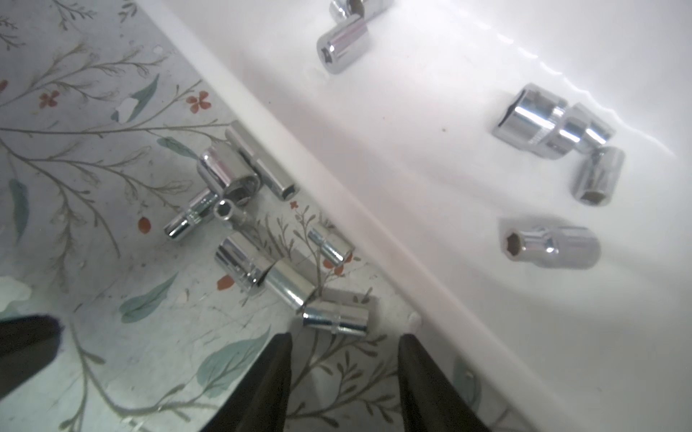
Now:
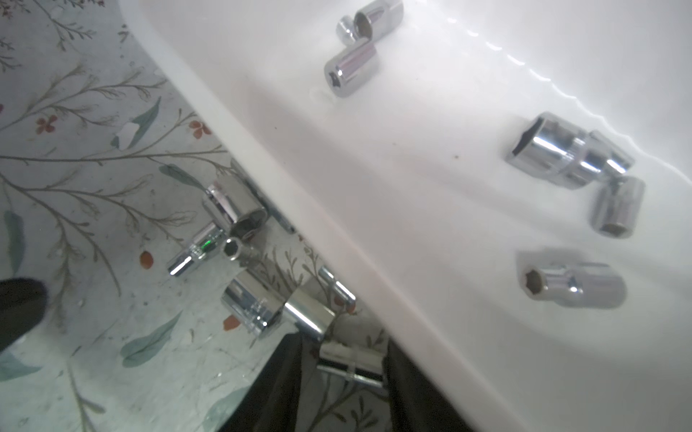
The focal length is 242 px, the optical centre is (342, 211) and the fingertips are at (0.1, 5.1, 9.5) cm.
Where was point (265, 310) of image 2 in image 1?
[255, 268]
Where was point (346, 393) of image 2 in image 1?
[333, 348]
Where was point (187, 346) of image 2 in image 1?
[182, 304]
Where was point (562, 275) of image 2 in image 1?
[541, 237]
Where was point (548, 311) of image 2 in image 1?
[527, 272]
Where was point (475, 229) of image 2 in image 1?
[460, 197]
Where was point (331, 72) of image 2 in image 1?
[323, 48]
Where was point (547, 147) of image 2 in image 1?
[528, 117]
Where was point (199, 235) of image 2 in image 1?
[194, 200]
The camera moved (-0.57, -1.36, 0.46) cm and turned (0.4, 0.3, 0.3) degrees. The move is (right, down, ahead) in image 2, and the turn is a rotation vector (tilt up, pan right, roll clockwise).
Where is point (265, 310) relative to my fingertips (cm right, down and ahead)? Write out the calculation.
Same point in image 1: (255, 268)
Lens distortion: small
With the camera's turn undone = (255, 268) rotated by (-0.4, -0.3, -0.3) degrees = (254, 270)
Parallax in y = 270 − 310 = -40 px
Pixels from centre = 270 − 211 = 59 px
Depth = (focal length × move down − pixels from centre × move ahead) ÷ parallax = (242 × (-1.36) − 59 × 0.46) ÷ (-40) = (-329.12 − 27.14) ÷ (-40) = -356.26 ÷ (-40) = 8.9 cm
Right of the camera ≈ -2.8 cm
Down from the camera ≈ 3.4 cm
Offset = (right, down, depth) − fingertips = (-2.8, 3.4, 8.9) − (0.1, 5.1, 9.5) = (-2.9, -1.7, -0.6) cm
Would closing now pinch that exact spot? maybe
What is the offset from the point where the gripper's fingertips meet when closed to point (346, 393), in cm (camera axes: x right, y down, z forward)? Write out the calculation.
Same point in image 1: (333, 348)
Lens distortion: small
With the camera's turn undone = (333, 348) rotated by (-0.4, -0.3, -0.3) degrees = (332, 350)
Parallax in y = 350 − 393 = -43 px
Pixels from centre = 350 − 211 = 139 px
Depth = (focal length × move down − pixels from centre × move ahead) ÷ parallax = (242 × (-1.36) − 139 × 0.46) ÷ (-43) = (-329.12 − 63.94) ÷ (-43) = -393.06 ÷ (-43) = 9.1 cm
Right of the camera ≈ 0.2 cm
Down from the camera ≈ 6.4 cm
Offset = (right, down, depth) − fingertips = (0.2, 6.4, 9.1) − (0.1, 5.1, 9.5) = (0.1, 1.3, -0.4) cm
Would closing now pinch that exact spot? maybe
